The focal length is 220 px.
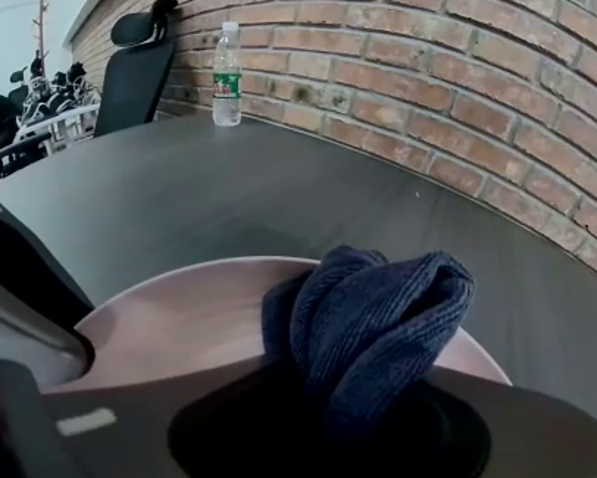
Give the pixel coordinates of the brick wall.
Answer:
(522, 52)

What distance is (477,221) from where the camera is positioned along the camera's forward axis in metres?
0.28

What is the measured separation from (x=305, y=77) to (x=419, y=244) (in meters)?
0.44

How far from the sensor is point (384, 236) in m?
0.23

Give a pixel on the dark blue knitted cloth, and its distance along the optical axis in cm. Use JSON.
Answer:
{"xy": [369, 309], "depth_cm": 6.8}

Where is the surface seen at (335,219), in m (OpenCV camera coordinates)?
(0.041, -0.021, 0.242)

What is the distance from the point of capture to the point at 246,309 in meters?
0.12

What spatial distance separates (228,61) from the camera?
39.8 cm

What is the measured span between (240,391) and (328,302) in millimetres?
46

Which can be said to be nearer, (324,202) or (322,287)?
(322,287)

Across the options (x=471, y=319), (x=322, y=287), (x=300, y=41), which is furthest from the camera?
(x=300, y=41)

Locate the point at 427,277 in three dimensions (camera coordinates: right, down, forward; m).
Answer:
(0.043, 0.013, 0.067)

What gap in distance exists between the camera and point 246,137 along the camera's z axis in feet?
1.41

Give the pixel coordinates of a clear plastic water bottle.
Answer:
(228, 74)

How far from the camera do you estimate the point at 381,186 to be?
1.064 ft

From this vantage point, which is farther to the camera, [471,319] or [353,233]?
[353,233]

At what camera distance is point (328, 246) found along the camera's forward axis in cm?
20.6

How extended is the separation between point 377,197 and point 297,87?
34.9 cm

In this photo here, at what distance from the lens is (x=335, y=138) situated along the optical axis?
18.17 inches

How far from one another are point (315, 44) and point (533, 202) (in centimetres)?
53.2
